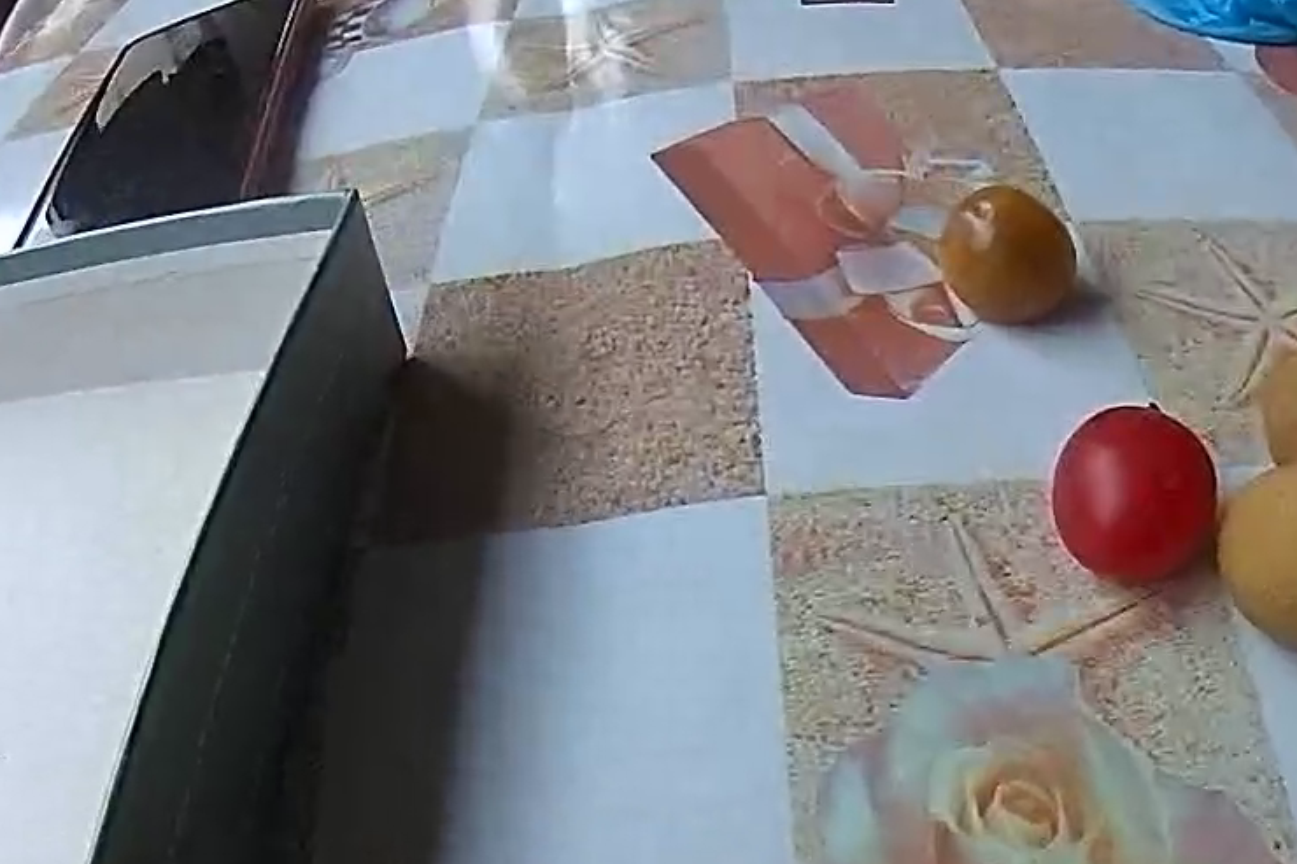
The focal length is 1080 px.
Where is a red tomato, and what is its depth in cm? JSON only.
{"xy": [1138, 489], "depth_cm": 13.5}
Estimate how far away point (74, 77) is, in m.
0.30
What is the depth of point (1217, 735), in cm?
13.3
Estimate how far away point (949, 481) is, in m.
0.16
